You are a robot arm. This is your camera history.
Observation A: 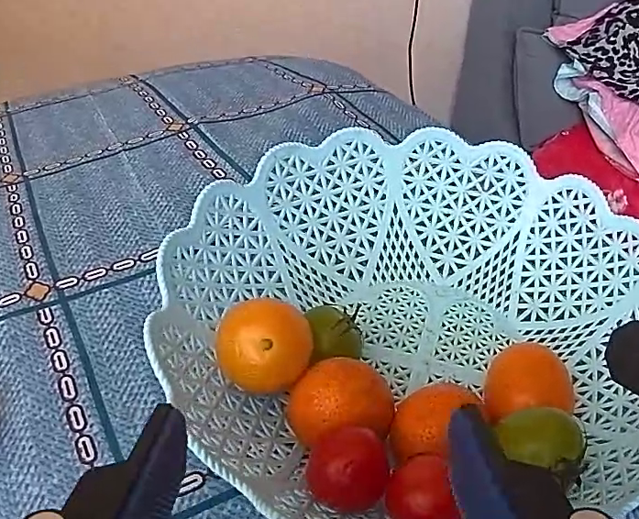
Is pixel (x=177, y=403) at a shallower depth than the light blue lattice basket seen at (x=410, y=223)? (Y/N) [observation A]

Y

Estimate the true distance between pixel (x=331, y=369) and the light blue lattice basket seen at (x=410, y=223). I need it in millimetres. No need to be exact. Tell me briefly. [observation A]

Around 121 mm, point to point.

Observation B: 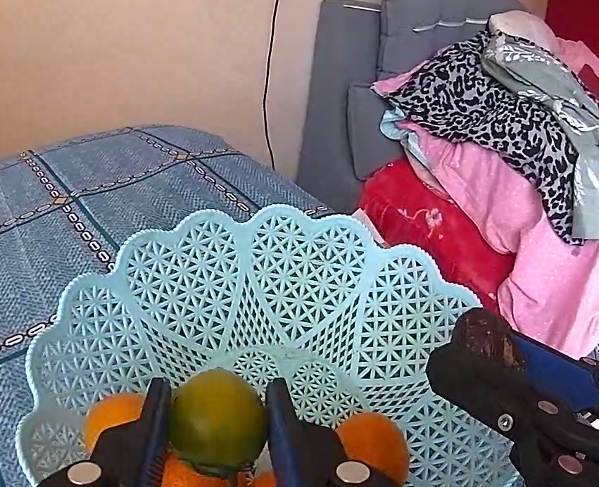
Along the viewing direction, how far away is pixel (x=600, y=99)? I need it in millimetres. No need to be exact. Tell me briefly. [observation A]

About 1236 mm.

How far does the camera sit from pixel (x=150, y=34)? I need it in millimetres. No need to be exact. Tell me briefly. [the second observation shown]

Approximately 1024 mm.

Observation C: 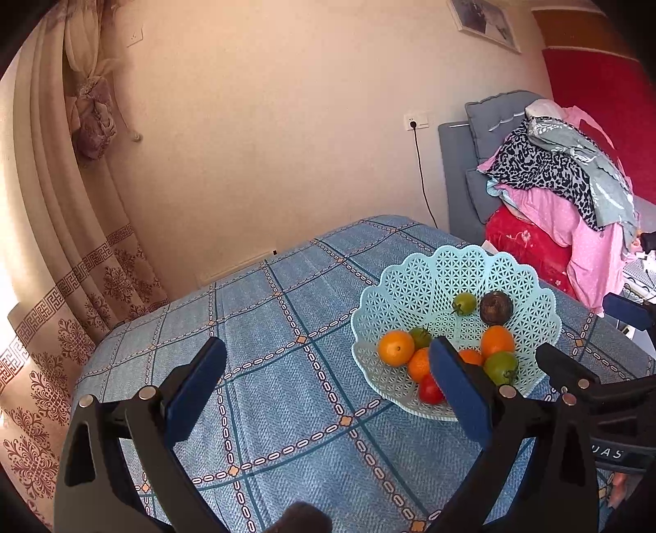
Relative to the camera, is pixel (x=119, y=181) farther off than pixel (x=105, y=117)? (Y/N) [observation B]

N

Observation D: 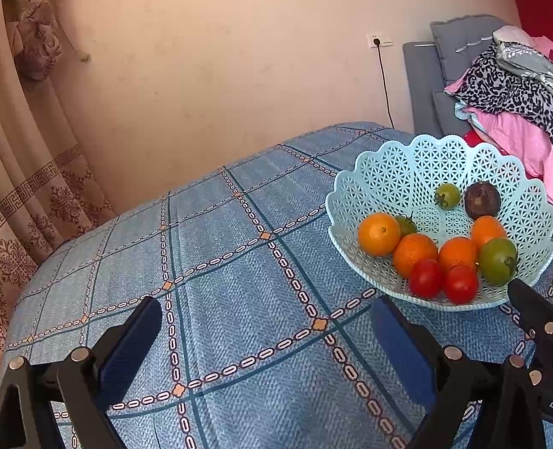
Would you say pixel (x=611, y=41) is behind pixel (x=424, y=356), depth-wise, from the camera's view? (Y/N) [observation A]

Y

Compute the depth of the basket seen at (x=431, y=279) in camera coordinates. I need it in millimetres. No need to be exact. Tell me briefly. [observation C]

304 mm.

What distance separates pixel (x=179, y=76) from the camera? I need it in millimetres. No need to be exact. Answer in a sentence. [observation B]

It's roughly 1153 mm from the lens.

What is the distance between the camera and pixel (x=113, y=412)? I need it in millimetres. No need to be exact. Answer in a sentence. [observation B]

The depth is 141 mm.

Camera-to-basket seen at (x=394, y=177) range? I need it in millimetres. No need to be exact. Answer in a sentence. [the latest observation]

That's 273 mm.

